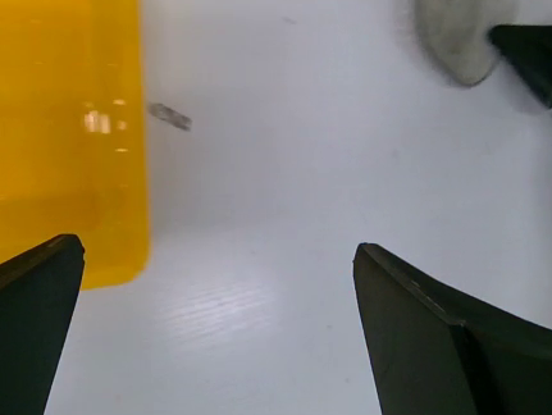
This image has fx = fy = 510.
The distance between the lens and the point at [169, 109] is 34 cm.
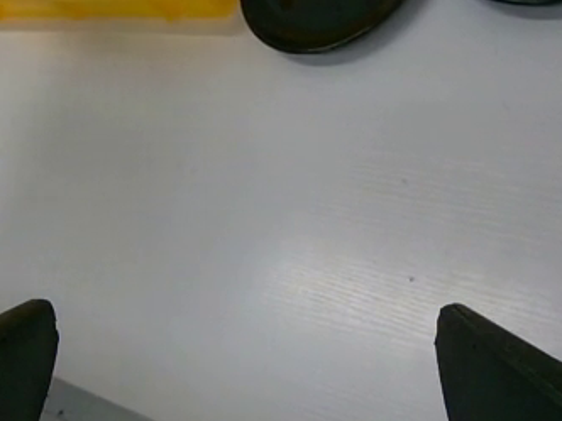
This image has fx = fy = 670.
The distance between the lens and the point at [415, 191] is 41 cm.
